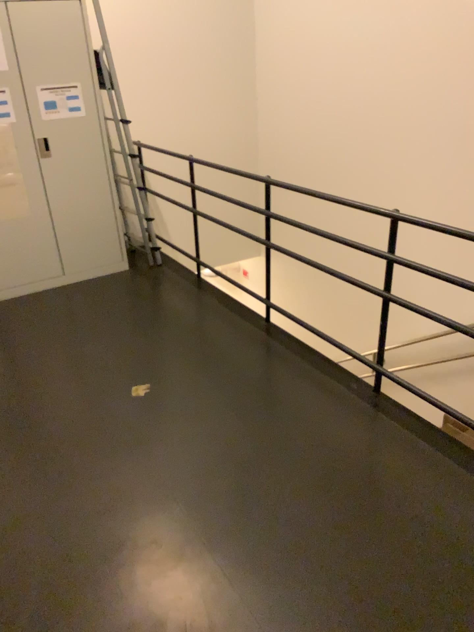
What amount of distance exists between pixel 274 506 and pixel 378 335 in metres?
0.95

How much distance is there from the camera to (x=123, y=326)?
3332mm

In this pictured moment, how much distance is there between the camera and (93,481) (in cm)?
209

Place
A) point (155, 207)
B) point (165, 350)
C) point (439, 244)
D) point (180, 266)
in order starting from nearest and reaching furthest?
point (165, 350) → point (439, 244) → point (180, 266) → point (155, 207)

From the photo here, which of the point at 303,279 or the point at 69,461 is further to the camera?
the point at 303,279

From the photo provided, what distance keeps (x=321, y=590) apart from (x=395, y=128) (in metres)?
2.95

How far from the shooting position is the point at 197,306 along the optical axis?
11.7 feet

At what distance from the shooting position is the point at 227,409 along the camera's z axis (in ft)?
8.14

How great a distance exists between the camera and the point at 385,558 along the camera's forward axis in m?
1.71

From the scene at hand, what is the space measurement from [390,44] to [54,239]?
2646 mm

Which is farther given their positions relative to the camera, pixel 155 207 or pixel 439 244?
pixel 155 207

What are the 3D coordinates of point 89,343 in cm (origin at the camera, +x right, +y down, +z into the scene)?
(-87, 20, 314)

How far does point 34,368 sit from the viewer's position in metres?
2.91

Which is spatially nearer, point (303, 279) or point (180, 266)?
point (180, 266)

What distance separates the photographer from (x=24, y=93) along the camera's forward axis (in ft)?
11.2

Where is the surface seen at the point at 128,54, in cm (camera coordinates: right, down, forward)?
(-84, -200, 414)

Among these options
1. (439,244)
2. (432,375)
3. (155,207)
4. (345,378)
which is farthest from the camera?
(155,207)

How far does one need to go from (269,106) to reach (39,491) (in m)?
3.80

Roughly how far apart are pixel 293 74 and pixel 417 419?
10.2 ft

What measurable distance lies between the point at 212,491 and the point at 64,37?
9.90ft

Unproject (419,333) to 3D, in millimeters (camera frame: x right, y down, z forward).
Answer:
(1349, 178, 3885)

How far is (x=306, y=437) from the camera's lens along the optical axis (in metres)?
2.28

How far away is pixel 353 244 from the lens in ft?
7.83
